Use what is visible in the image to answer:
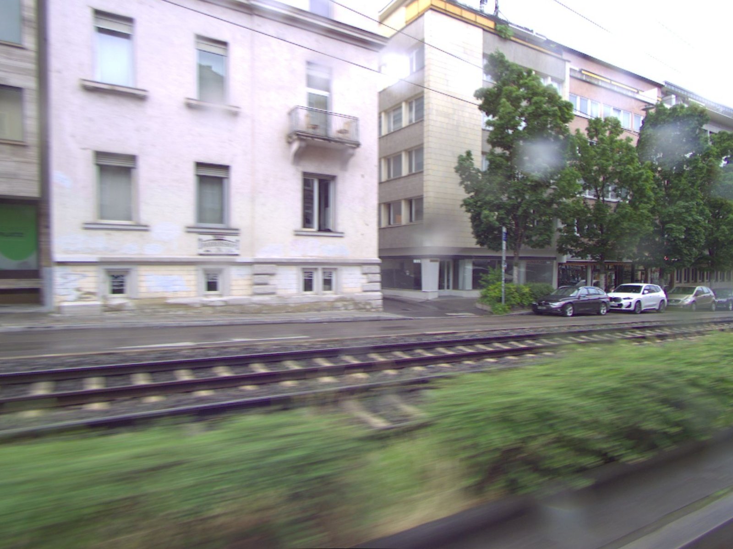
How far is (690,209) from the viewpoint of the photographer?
104 feet

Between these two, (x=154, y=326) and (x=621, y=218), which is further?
(x=621, y=218)

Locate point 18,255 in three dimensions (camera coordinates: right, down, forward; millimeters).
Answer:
(-12880, -670, 16176)

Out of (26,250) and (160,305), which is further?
(26,250)

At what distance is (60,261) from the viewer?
13625 mm

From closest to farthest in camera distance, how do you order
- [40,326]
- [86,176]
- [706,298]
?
[40,326]
[86,176]
[706,298]

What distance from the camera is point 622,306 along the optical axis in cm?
2526

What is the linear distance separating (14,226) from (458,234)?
21.6 m

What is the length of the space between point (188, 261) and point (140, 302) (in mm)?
2064

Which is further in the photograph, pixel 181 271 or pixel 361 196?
pixel 361 196

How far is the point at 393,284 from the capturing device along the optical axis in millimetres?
29443

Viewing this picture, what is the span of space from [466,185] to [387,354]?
16.4 meters

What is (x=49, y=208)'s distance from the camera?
1343 cm

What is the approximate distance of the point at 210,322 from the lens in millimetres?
13896

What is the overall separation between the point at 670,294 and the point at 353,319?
23.4m

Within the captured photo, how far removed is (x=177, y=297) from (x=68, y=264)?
3.38 meters

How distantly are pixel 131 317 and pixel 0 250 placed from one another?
7062mm

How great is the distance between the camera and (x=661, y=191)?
32.9 m

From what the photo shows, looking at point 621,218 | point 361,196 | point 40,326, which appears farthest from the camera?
point 621,218

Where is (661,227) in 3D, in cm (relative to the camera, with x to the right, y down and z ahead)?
(1934, -299, 3050)

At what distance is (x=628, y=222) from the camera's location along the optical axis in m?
25.8

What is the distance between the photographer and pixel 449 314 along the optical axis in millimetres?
19270

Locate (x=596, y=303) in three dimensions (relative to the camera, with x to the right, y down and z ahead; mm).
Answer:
(11623, 1393, 23381)
